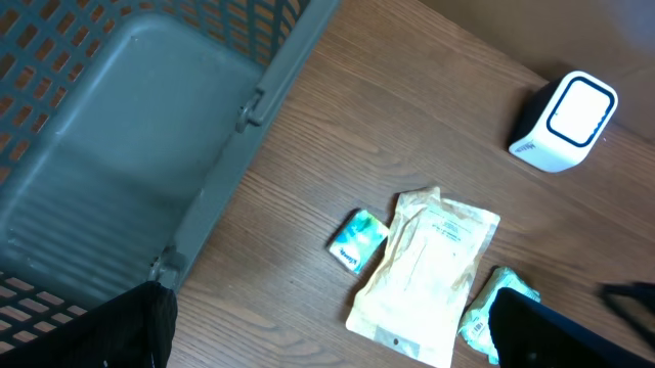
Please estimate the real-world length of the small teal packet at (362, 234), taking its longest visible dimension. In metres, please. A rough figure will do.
Probably 0.07 m.
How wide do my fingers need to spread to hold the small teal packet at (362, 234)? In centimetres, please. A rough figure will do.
I'd put it at 5 cm.
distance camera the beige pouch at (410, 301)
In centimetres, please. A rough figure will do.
Its depth is about 44 cm.
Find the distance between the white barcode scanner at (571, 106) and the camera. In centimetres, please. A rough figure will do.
46 cm from the camera.
